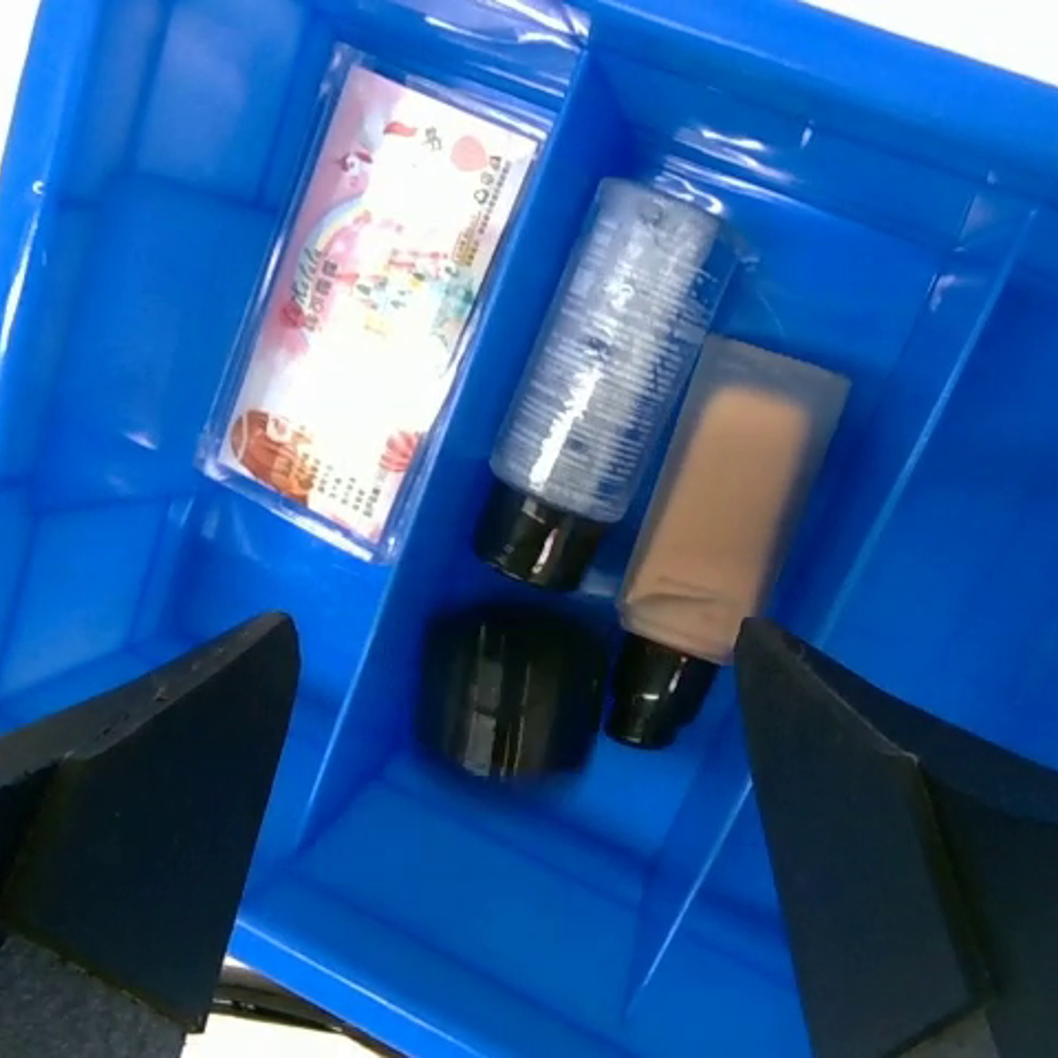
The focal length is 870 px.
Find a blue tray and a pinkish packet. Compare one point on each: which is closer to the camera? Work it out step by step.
Blue tray: pixel (999, 247), depth ~ 15.2 cm
Pinkish packet: pixel (417, 177), depth ~ 20.6 cm
Comparison: 15.2 < 20.6
Closer to the camera: blue tray
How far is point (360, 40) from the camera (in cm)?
20.4
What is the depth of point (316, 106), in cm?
21.3
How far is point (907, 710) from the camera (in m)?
0.099
